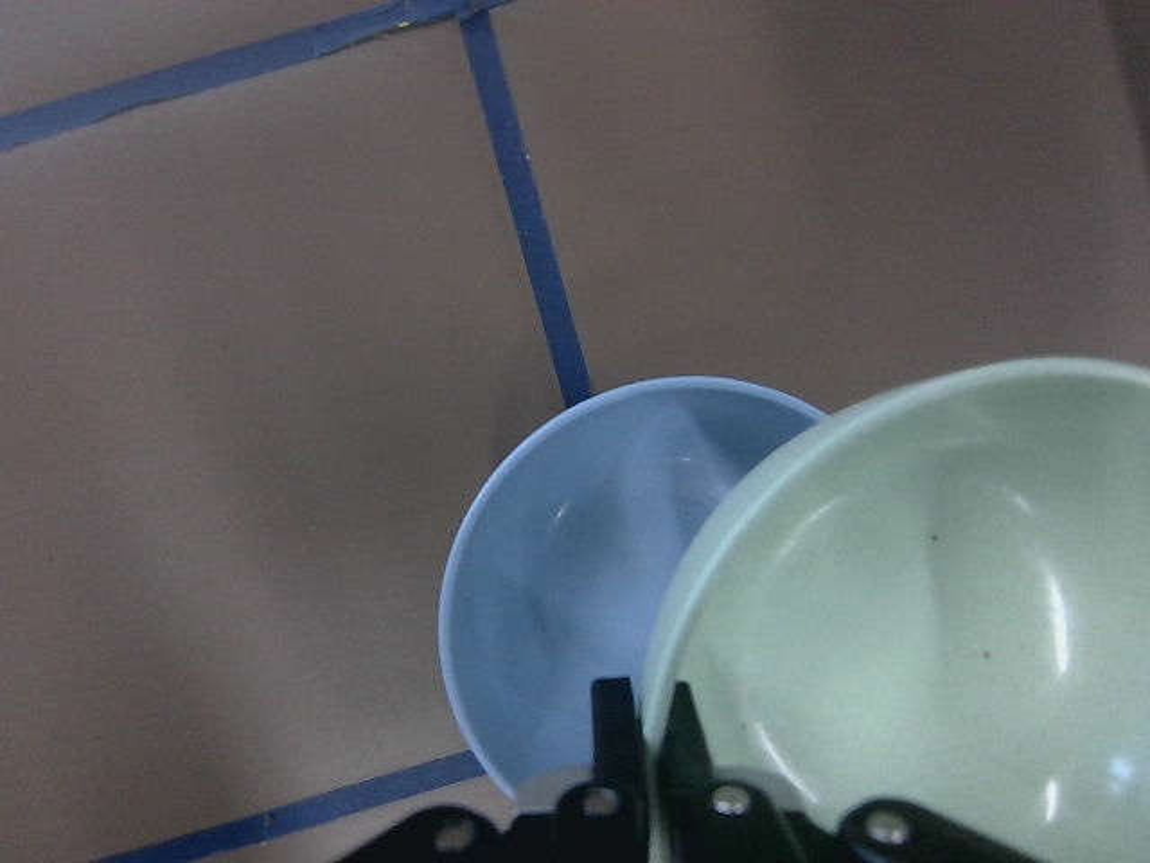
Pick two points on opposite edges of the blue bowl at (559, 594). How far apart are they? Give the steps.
Real size ≈ 11.5 cm
Edge pixels: (464, 736), (704, 377)
Apparent size = √((704 − 464)² + (736 − 377)²) = 432 px
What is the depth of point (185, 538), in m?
0.276
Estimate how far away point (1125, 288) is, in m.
0.280
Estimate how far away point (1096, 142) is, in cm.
27.5
